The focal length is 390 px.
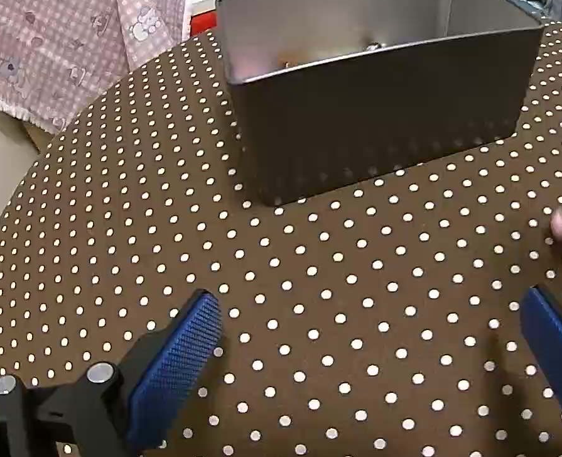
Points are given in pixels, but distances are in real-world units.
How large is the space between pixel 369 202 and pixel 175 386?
4.56 inches

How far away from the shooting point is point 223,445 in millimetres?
121

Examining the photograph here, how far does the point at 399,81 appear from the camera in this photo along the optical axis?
0.14 m

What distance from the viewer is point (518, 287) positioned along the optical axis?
5.16 inches

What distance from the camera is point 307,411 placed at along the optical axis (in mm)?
123

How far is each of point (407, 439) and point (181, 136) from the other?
19.0 cm

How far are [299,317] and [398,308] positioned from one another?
0.04 meters

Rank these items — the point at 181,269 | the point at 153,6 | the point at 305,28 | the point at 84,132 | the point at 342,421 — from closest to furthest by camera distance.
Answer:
1. the point at 342,421
2. the point at 181,269
3. the point at 305,28
4. the point at 84,132
5. the point at 153,6

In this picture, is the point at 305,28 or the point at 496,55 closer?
the point at 496,55

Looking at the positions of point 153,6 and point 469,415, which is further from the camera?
point 153,6

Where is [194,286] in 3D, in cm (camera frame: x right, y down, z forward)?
(-3.7, 2.4, 16.0)

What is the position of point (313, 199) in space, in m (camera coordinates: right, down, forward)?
(0.014, -0.013, 0.175)

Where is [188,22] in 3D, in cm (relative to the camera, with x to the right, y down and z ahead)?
(-34.5, -66.7, 115.1)

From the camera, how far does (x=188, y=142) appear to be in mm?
214

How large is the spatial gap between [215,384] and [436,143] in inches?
5.59

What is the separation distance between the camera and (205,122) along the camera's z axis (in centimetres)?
22.2

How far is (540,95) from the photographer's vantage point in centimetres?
19.3

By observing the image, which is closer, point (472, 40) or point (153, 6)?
point (472, 40)

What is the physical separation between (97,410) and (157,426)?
16mm

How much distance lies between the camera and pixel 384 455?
109 millimetres

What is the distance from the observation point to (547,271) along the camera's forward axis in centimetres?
13.2

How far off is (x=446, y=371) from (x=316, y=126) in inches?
4.07

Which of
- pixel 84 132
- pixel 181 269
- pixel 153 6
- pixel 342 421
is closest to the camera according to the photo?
pixel 342 421
